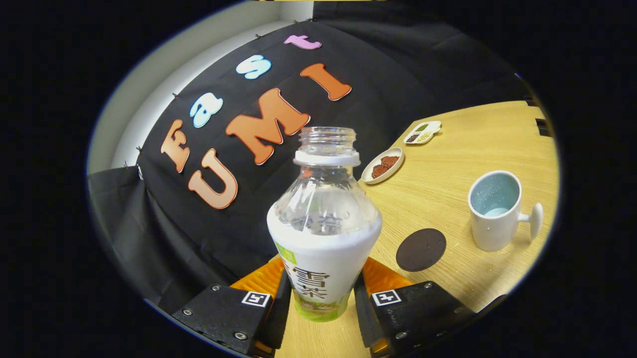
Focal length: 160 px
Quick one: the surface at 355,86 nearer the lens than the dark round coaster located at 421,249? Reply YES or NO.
NO

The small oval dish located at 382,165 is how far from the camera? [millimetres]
The small oval dish located at 382,165 sits about 625 mm away.

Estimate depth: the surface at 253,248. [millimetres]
Looks like 765 mm.

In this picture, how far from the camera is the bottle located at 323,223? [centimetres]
It's about 7 cm away.

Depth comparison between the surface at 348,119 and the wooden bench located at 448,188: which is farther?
The surface at 348,119 is deeper.

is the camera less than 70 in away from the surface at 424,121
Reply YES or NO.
YES

